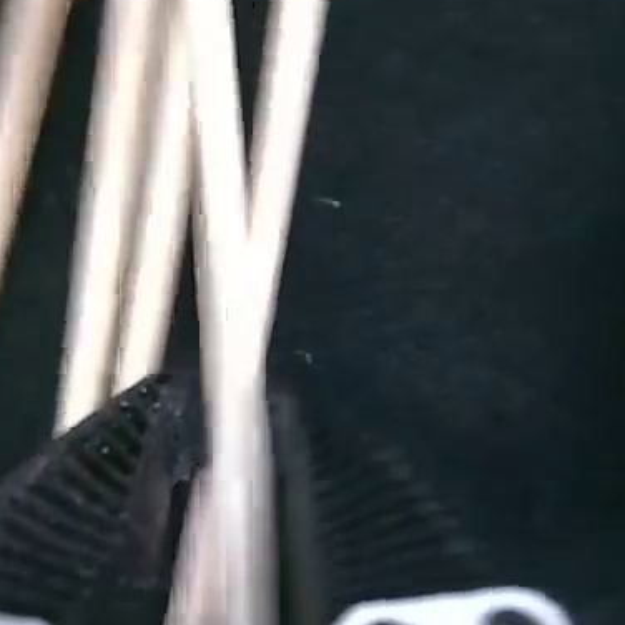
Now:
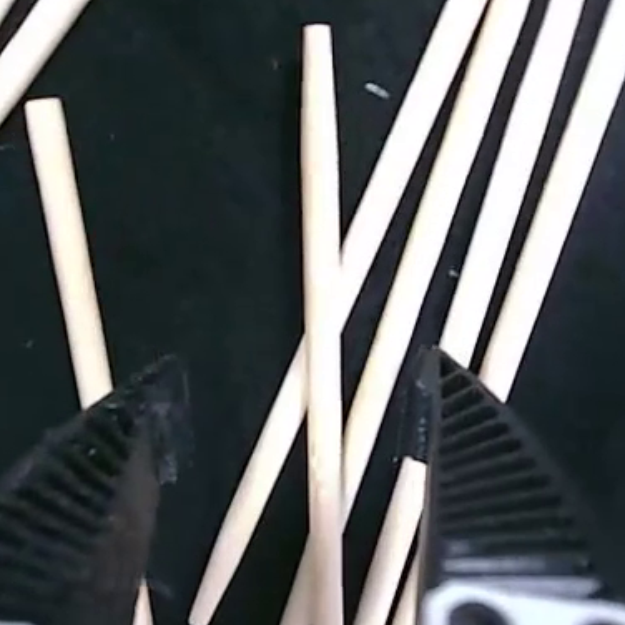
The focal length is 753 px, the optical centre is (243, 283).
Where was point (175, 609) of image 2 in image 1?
out of view
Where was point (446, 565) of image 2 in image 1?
on the gripper
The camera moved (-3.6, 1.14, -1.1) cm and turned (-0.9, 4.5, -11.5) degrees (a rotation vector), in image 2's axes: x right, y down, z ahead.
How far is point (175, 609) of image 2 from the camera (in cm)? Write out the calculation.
In image 1: out of view, so can't triangulate
Estimated depth ≈ 14.4 cm
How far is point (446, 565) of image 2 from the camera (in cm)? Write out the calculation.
In image 1: it moves with the camera, so can't triangulate
Estimated depth ≈ 8.4 cm
